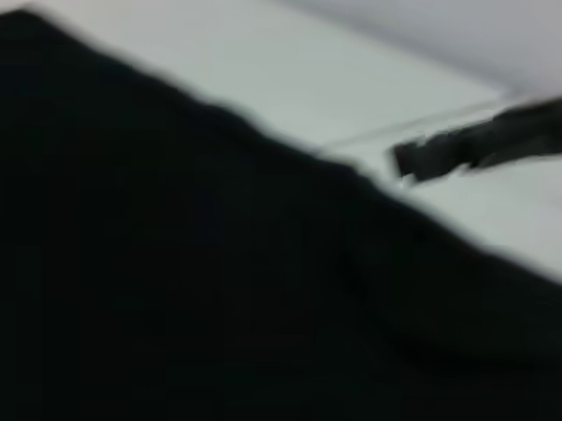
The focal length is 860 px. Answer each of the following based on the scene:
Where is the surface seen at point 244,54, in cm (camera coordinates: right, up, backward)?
(-3.6, 15.2, -83.5)

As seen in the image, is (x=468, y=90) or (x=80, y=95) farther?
(x=468, y=90)

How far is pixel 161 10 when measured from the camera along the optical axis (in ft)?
2.971

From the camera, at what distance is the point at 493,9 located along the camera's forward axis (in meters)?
0.965

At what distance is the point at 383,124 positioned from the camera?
0.756 meters

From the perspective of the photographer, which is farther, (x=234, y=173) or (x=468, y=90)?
(x=468, y=90)

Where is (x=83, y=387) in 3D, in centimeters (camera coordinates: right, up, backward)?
(-8.2, -7.4, -35.3)

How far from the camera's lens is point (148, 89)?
678 millimetres

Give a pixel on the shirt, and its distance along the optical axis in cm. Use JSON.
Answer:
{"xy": [55, 309], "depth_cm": 39.9}

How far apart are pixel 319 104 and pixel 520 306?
1.024 ft

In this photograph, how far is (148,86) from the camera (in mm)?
684

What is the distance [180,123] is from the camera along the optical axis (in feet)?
2.083

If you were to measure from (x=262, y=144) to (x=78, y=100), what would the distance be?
139 millimetres

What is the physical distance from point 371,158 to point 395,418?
0.324m

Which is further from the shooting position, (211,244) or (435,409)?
(211,244)

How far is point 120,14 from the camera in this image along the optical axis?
854 millimetres

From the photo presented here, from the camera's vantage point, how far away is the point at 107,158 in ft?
1.808

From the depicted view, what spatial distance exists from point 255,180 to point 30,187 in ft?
0.506
